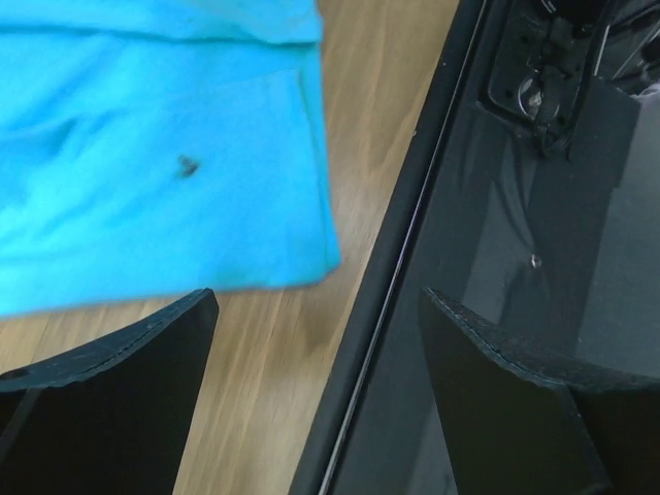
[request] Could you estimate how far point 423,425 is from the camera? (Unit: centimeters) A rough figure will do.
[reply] About 22 cm.
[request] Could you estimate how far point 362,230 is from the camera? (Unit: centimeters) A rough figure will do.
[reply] About 23 cm.
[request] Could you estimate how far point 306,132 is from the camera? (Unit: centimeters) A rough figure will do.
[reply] About 22 cm.
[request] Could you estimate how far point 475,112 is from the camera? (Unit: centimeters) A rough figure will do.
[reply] About 25 cm.
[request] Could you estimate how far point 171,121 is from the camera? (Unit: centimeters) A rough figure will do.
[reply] About 21 cm.
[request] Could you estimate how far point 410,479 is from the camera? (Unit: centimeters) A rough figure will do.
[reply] About 22 cm.
